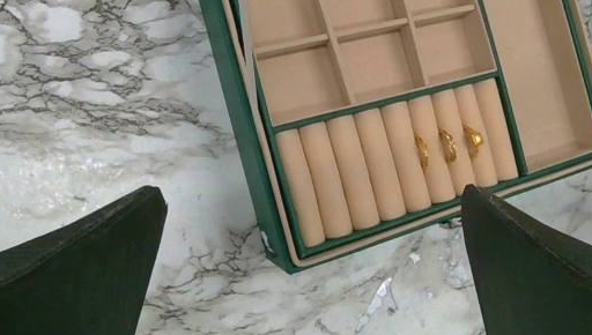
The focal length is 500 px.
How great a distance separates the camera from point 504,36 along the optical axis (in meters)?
0.32

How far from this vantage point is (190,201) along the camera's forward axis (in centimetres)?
30.6

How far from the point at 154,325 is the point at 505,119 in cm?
24.1

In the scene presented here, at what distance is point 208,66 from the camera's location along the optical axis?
0.31 meters

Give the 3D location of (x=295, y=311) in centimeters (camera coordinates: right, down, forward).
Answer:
(0.0, 8.9, 31.8)

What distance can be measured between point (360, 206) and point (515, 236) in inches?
6.61

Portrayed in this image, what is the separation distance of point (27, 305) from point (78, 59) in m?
0.24

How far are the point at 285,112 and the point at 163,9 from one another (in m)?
0.10

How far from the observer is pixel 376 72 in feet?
0.96

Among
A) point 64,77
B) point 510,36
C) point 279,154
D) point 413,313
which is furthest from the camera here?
point 413,313

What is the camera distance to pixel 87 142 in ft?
0.96

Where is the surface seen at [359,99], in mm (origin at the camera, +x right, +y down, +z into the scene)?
(37, -40, 288)

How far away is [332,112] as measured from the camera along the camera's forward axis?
267 mm

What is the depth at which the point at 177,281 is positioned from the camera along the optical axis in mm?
303

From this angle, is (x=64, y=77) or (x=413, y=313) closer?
(x=64, y=77)

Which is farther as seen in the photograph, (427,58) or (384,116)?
(427,58)

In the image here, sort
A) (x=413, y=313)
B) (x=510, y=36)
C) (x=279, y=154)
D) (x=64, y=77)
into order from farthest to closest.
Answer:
(x=413, y=313) > (x=510, y=36) > (x=64, y=77) > (x=279, y=154)

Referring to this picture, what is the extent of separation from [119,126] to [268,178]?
0.332 ft

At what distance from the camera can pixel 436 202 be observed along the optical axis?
0.931 feet

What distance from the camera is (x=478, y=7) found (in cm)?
29.0

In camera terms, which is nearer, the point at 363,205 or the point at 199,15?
the point at 363,205

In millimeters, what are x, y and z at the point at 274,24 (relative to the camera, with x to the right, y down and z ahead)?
(-12, -80, 277)

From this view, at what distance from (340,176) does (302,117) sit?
39mm
